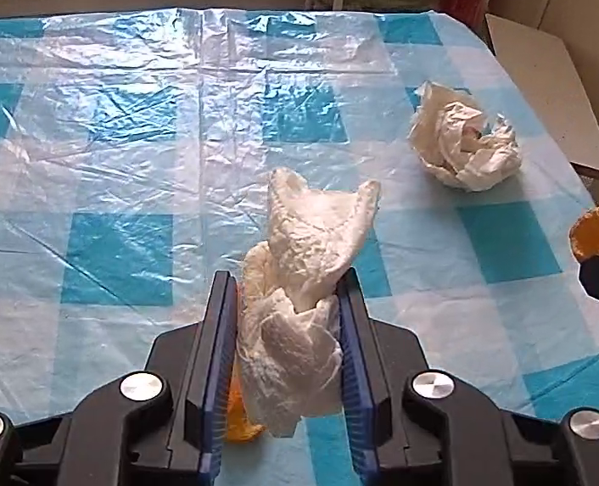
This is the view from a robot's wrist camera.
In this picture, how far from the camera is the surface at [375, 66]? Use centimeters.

38.1 cm

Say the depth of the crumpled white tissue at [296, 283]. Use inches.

4.4 in

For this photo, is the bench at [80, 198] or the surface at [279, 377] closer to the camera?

the surface at [279, 377]

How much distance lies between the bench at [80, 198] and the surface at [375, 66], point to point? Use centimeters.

23.9 cm

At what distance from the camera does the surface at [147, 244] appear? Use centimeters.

26.1 cm

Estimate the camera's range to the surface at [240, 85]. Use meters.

0.347 m

